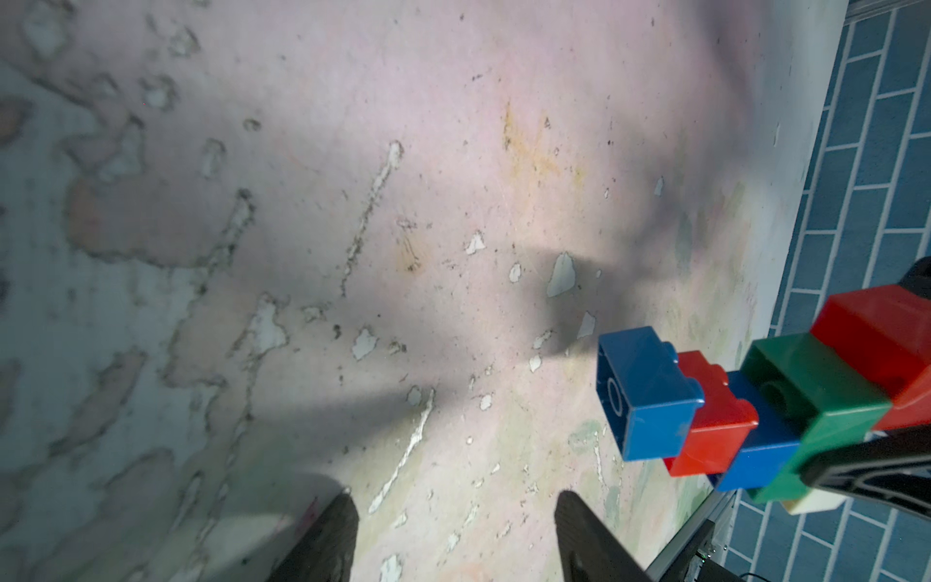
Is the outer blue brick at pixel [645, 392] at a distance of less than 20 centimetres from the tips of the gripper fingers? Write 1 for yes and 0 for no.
1

